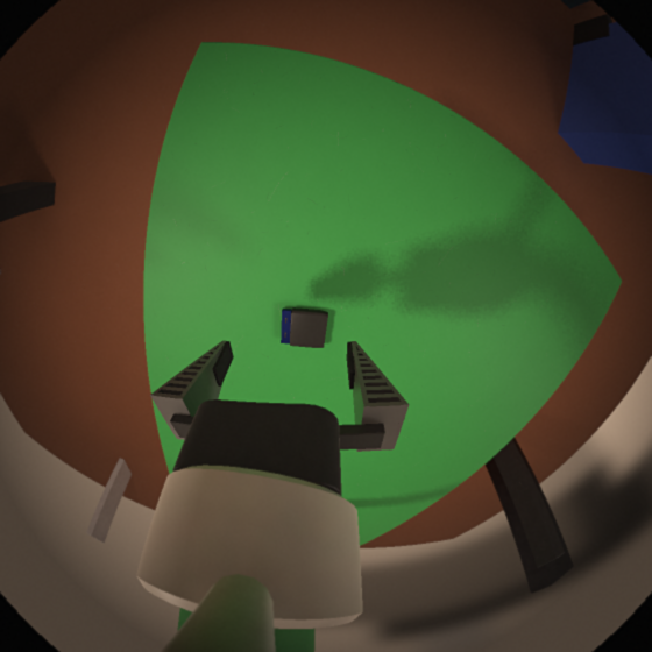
the plug at x=304, y=327 observed depth	23.1 cm
the point at x=512, y=184 observed depth	17.0 cm
the point at x=331, y=285 observed depth	22.1 cm
the point at x=385, y=310 observed depth	23.3 cm
the point at x=296, y=275 observed depth	21.6 cm
the point at x=512, y=105 observed depth	62.9 cm
the point at x=521, y=496 camera depth	85.1 cm
